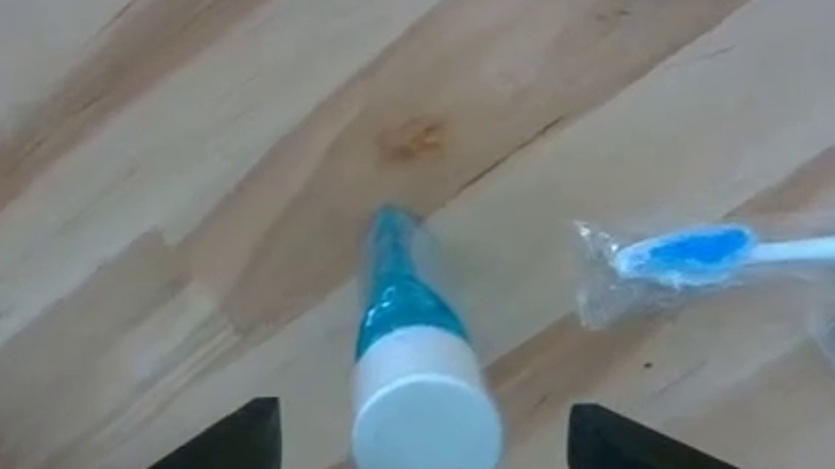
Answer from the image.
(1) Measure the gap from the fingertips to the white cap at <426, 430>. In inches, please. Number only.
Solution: 0.5
